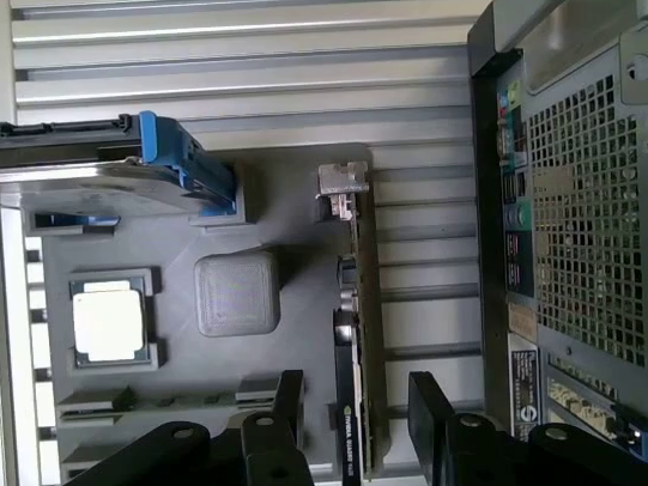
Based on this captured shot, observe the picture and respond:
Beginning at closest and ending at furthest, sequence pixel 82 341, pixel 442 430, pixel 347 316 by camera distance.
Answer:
pixel 442 430, pixel 347 316, pixel 82 341

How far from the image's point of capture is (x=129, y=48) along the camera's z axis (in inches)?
12.17

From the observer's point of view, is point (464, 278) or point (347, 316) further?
point (464, 278)

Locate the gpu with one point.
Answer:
(362, 307)

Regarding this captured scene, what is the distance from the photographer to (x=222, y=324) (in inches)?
6.62

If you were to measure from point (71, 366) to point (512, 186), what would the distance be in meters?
0.291

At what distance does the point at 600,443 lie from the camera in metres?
0.098

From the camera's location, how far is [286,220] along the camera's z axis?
0.999ft

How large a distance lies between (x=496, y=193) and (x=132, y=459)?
0.836 ft

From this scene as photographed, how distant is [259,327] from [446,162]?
194 millimetres

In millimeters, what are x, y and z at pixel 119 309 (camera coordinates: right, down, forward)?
(-126, 41, 291)

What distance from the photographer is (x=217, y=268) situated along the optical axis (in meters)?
0.168

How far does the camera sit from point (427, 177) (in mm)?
311

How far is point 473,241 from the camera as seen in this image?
31.2 centimetres

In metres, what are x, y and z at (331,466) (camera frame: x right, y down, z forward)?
(0.005, 0.149, 0.315)

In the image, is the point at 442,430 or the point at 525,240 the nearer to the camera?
the point at 442,430

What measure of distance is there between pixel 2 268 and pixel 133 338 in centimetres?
10.8

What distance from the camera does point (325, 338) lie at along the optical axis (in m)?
0.308
